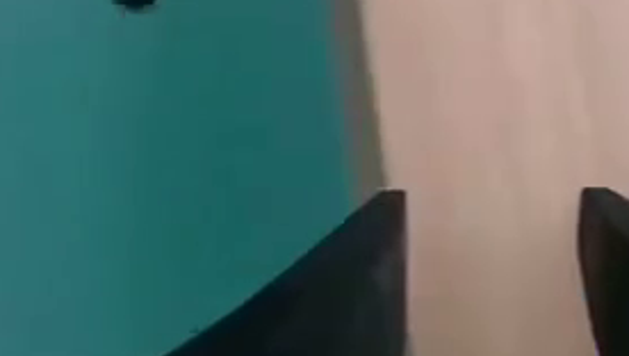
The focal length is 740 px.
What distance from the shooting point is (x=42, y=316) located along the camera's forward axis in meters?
0.244

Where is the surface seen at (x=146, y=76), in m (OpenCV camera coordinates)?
(-0.059, -0.037, 0.273)

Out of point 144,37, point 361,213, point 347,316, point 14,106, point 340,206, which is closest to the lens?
point 347,316

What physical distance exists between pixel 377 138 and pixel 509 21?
4.9 centimetres

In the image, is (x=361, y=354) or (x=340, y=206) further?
(x=340, y=206)

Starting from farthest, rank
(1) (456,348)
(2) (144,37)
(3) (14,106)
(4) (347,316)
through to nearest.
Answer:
1. (2) (144,37)
2. (3) (14,106)
3. (1) (456,348)
4. (4) (347,316)

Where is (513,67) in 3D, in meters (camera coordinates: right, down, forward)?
(0.045, -0.025, 0.161)

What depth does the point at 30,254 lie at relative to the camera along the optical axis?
245 millimetres

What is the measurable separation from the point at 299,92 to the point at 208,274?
0.081 m

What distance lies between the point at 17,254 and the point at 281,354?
0.201 metres

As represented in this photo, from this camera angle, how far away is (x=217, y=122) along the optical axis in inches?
11.15

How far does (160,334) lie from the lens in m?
0.260

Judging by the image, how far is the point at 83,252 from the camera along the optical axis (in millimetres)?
253

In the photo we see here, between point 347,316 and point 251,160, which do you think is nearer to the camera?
point 347,316

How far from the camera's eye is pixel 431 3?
153mm

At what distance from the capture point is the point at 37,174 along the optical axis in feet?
0.822

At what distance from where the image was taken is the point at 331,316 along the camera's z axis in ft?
0.227

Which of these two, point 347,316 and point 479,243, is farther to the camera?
point 479,243

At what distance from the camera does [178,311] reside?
26.3 cm

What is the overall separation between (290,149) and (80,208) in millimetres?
80

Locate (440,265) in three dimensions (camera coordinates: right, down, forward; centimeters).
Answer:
(2.4, 1.7, 14.1)

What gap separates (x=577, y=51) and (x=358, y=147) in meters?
0.069

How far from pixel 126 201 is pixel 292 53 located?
9.0 centimetres
